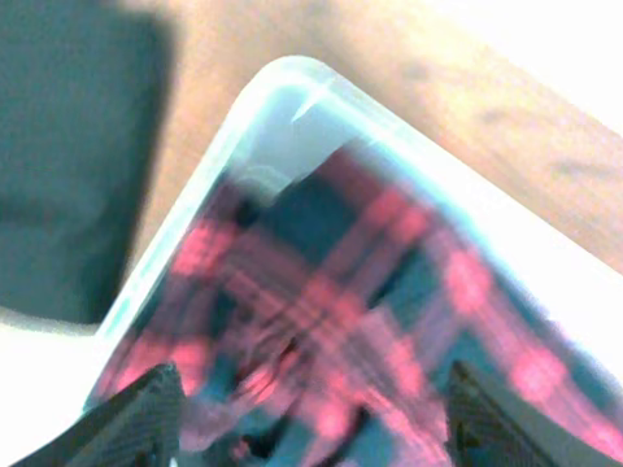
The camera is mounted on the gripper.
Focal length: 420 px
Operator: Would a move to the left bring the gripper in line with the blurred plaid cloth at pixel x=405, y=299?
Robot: no
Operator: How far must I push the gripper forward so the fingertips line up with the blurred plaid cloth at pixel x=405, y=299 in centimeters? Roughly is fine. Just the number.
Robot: 11
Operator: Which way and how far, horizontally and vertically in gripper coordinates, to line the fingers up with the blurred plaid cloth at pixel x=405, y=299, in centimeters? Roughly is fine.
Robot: 5 right / 5 down
